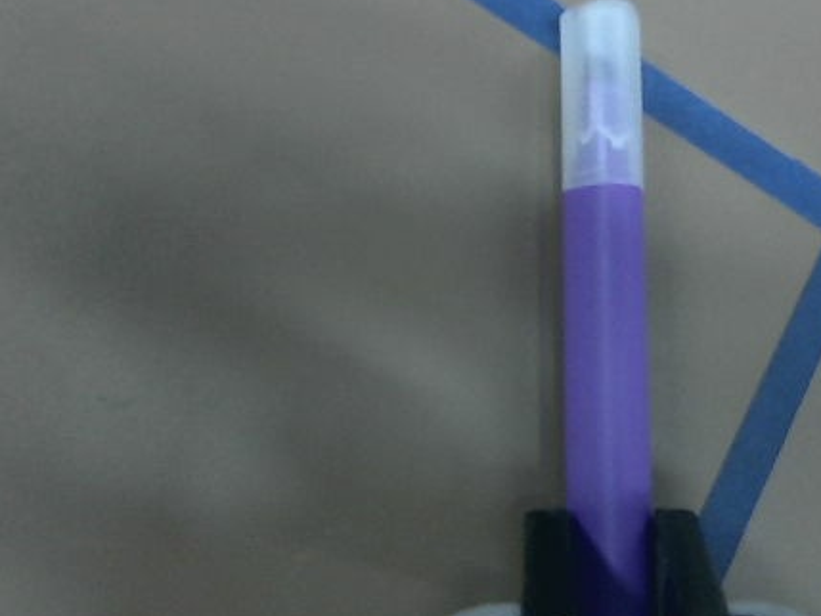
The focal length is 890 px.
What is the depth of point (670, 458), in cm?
17.1
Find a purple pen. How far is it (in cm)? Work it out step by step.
Location: (601, 64)
Edges: (564, 352), (645, 350)
Size in the image = sqrt((645 - 564)**2 + (352 - 350)**2) = 81 px
Real size ~ 1.4 cm
Depth = focal length * real size / size in the image = 890 * 1.4 / 81 = 15.4 cm
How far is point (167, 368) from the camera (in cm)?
15.0
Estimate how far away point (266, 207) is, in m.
0.159
